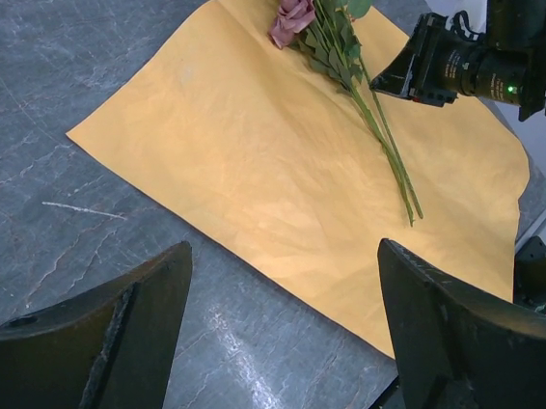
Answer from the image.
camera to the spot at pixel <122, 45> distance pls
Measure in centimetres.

41.7 centimeters

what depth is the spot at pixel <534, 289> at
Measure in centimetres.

51.8 centimeters

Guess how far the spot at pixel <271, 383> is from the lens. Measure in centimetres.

36.2 centimeters

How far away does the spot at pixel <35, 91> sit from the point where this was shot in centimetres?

36.3 centimeters

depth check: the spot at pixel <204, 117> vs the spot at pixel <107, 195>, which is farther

The spot at pixel <204, 117>

